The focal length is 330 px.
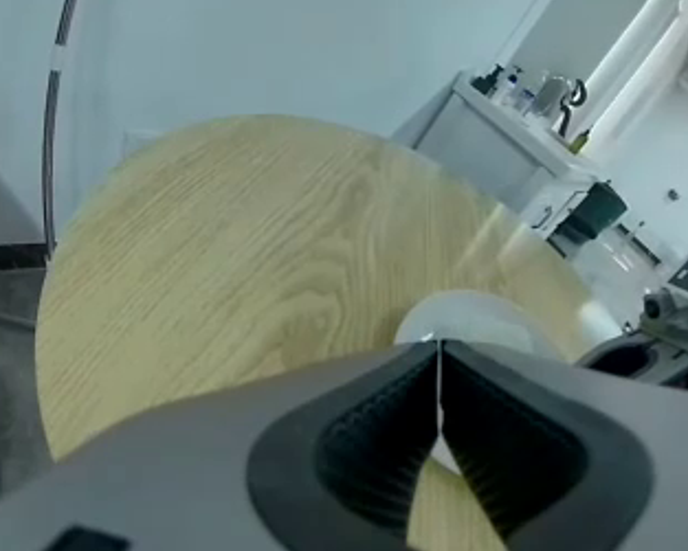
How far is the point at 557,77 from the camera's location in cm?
103.3

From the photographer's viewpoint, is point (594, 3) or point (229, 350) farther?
point (594, 3)

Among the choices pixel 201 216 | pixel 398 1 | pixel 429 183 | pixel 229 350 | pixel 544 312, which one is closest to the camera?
pixel 229 350

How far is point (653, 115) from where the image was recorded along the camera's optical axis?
297.8 centimetres

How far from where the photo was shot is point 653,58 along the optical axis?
184.3cm

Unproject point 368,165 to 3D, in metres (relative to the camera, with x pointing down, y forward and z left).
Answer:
(-0.139, 0.412, -0.027)

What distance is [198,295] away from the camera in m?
0.213

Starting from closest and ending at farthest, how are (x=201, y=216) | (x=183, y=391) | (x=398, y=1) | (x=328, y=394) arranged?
(x=328, y=394), (x=183, y=391), (x=201, y=216), (x=398, y=1)

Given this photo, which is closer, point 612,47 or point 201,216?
point 201,216

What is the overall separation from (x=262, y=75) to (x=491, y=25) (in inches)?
29.38

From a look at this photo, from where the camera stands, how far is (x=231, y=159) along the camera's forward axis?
0.309 metres

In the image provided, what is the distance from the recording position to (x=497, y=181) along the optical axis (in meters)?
0.927

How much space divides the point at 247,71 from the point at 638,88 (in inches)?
153.24

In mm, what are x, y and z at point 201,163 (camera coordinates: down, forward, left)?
(-93, 288, 131)

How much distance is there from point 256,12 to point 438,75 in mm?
613

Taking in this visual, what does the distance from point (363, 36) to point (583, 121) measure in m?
2.400

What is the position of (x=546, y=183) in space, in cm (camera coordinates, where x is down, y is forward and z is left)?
(-24.7, 80.6, -57.5)

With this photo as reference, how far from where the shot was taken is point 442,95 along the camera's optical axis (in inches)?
38.45

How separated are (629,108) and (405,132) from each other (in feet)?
11.418

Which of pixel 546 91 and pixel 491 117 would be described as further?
pixel 546 91

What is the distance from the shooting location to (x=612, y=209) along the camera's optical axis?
1.622 meters

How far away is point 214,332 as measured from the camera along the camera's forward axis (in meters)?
0.202

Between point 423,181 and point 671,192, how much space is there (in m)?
5.377
